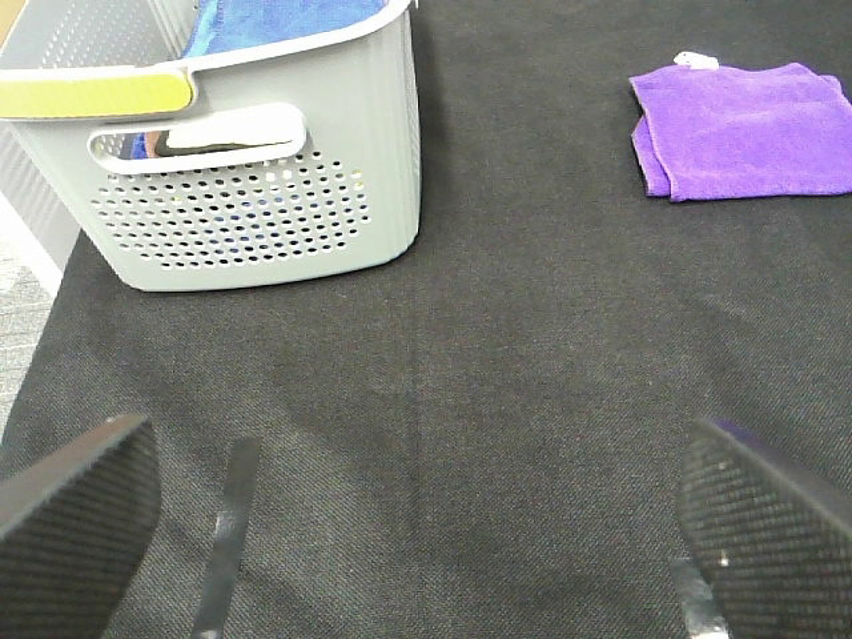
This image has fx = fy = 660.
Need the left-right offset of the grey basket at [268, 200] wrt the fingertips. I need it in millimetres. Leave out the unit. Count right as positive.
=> -94
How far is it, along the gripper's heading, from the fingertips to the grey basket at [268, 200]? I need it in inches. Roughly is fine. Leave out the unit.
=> 12
